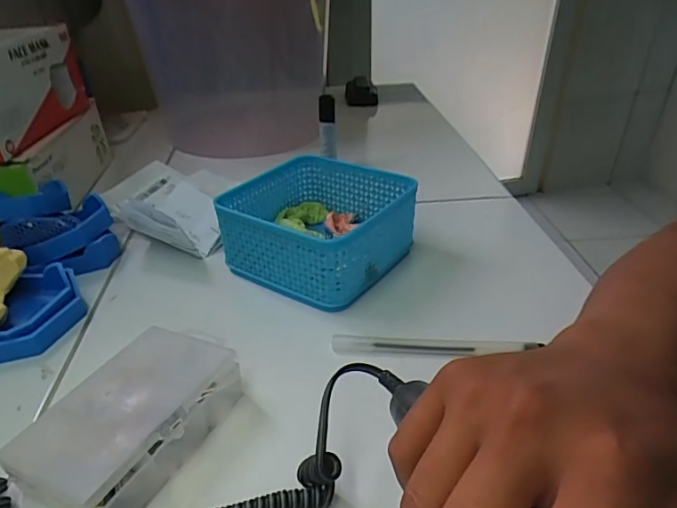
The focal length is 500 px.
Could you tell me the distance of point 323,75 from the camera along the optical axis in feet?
2.96

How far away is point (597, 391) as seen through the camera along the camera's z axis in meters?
0.16

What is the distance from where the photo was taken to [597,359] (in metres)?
0.19

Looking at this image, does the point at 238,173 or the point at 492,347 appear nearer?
the point at 492,347

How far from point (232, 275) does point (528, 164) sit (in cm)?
213.7

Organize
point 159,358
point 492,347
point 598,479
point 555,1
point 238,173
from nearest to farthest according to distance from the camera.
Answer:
1. point 598,479
2. point 159,358
3. point 492,347
4. point 238,173
5. point 555,1

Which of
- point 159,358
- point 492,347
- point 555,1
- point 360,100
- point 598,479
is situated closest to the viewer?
point 598,479

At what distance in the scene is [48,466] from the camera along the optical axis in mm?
234

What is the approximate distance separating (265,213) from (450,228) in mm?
177

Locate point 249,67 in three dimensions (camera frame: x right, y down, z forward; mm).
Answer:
(-125, -255, 721)

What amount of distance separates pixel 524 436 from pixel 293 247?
9.73 inches

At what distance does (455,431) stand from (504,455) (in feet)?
0.08

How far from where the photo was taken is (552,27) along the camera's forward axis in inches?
85.07

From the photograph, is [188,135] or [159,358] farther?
[188,135]

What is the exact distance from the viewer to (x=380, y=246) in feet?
1.32

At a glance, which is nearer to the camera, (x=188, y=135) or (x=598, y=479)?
(x=598, y=479)

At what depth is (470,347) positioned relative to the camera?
0.34m

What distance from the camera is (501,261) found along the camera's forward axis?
0.46 meters

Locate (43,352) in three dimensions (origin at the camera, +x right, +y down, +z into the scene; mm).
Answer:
(-212, 71, 344)

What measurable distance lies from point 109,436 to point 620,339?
0.809 feet

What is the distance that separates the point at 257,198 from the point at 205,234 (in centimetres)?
6.3

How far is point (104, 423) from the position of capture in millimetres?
250

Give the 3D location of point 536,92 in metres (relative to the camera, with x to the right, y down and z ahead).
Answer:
(0.873, -0.698, 2.331)
